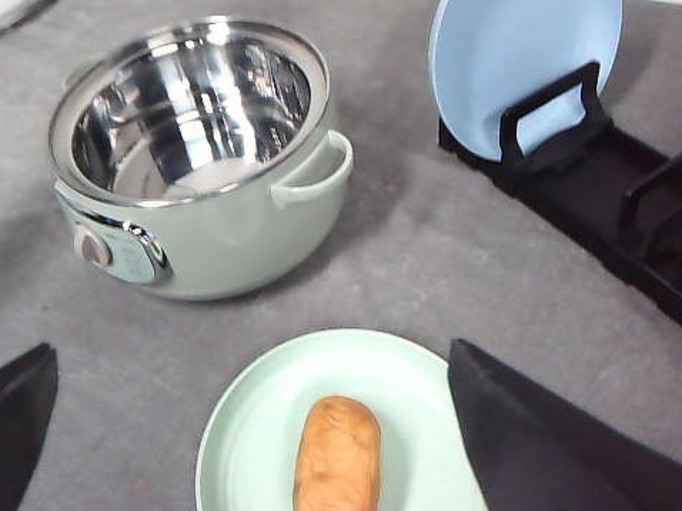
Any idea how far the sage-green steamer seen at (213, 217) is from the black dish rack seen at (627, 201), in cm? Roughly is fine.
30
What's the depth of the sage-green steamer in this frame, in cm? Roughly is fine.
46
How wide should I open the fingers to get around the sage-green steamer, in cm? Roughly is fine.
22
checking depth order, the black dish rack or the orange-brown potato nearer the camera?
orange-brown potato
